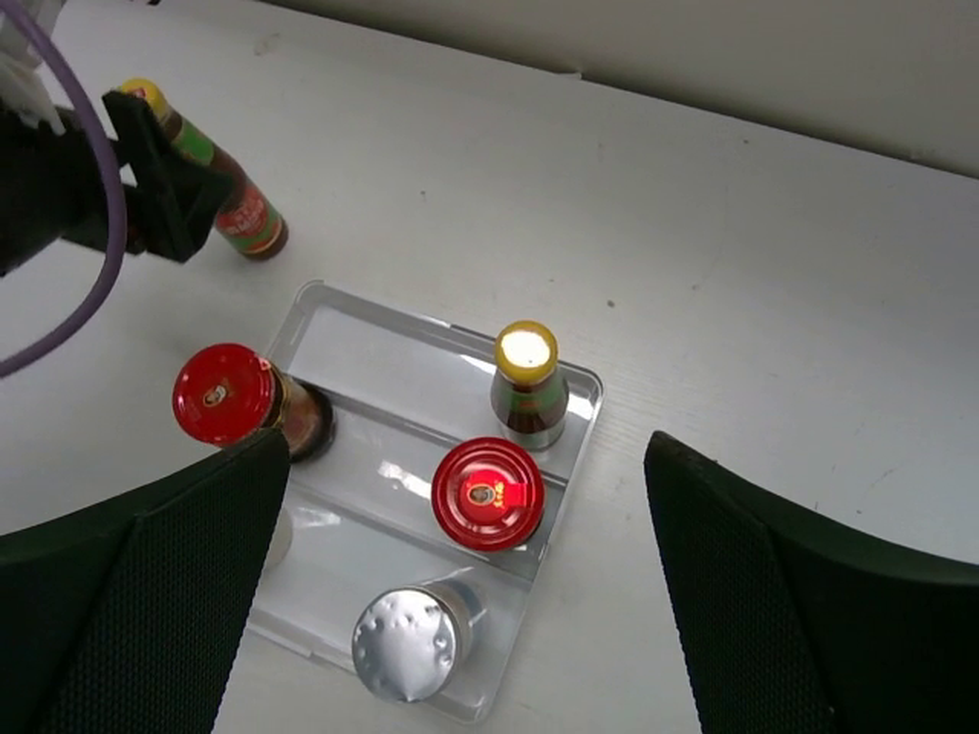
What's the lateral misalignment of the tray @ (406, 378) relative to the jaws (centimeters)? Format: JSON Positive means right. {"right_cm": -6.7}
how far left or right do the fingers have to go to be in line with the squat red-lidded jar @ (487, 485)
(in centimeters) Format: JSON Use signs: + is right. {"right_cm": 0.4}
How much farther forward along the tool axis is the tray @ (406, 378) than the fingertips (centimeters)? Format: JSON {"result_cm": 24.0}
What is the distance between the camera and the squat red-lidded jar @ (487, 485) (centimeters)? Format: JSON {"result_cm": 34.7}
